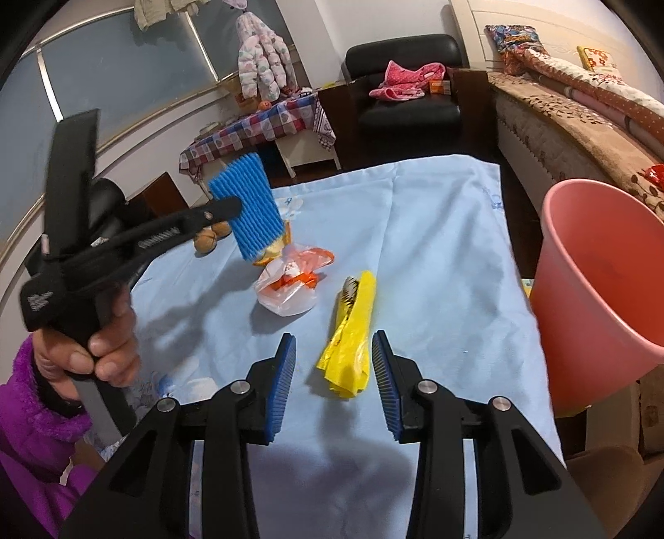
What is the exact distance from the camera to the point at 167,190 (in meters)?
0.969

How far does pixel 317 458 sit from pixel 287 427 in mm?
32

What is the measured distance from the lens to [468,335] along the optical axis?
0.154 m

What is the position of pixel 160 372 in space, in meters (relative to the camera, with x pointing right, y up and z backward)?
(-0.182, -0.104, -0.209)

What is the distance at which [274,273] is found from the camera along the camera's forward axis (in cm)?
21.0

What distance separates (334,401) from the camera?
0.519ft

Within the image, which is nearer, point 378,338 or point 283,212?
point 378,338

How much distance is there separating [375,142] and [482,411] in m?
1.441

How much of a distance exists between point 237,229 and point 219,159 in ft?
6.150

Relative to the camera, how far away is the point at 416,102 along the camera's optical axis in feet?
3.541

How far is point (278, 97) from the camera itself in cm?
141.6

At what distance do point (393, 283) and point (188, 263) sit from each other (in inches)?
12.02

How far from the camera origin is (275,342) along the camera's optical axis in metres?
0.207

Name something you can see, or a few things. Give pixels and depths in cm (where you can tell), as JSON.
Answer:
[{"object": "fuzzy purple sleeve", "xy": [28, 435]}, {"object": "blue ribbed foam net sleeve", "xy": [248, 212]}, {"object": "crumpled yellow plastic wrapper", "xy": [352, 332], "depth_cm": 16.4}, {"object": "round pink plastic bin", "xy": [601, 265]}]

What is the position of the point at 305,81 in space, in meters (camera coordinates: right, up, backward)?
(-0.222, 1.517, -1.591)

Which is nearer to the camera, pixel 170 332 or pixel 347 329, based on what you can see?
pixel 347 329

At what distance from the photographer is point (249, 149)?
1.909 metres

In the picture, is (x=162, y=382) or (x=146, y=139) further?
(x=146, y=139)
